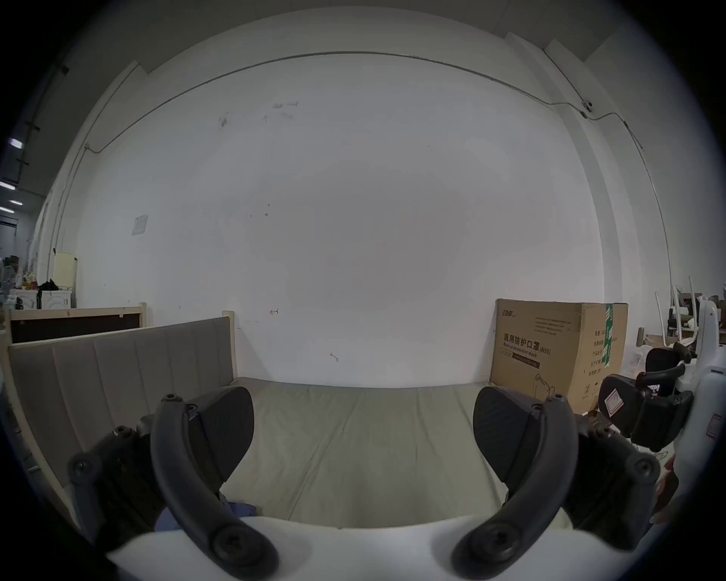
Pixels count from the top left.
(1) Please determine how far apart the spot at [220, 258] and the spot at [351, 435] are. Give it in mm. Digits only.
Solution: 1145
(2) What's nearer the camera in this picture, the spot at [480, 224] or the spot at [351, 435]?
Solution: spot at [351, 435]
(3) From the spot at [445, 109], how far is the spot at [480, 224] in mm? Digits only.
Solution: 918
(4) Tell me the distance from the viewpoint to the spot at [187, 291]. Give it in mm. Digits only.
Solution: 1073
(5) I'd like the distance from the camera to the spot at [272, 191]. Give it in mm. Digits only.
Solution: 1094
